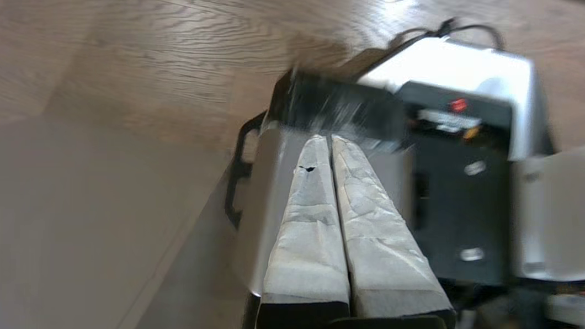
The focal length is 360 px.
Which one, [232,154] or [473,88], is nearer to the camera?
[473,88]

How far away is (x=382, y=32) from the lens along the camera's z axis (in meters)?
0.96

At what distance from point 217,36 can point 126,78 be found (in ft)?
0.92

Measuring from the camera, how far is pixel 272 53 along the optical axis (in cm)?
98.2

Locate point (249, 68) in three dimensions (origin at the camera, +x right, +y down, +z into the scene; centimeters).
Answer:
(-11.9, -26.4, 99.5)

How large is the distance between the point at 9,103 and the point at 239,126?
0.63m

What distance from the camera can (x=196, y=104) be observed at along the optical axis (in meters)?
1.02

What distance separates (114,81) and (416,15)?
847 millimetres

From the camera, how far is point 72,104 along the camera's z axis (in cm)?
99.4

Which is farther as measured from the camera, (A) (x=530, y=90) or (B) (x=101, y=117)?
(B) (x=101, y=117)

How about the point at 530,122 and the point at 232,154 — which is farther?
the point at 232,154

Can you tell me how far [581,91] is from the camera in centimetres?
98.7

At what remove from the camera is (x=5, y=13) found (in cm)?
98.0

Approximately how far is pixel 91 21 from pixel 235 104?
0.44 metres

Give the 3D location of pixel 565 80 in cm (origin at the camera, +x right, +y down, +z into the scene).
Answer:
(76.6, -23.4, 98.1)

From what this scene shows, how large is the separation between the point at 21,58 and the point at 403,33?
105.0 cm

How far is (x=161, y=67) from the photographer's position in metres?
1.00

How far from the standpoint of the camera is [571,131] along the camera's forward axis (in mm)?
1016

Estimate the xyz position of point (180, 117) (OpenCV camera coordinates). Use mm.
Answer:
(-313, -131, 1013)

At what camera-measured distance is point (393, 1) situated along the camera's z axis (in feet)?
3.08

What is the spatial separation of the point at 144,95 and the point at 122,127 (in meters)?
0.11
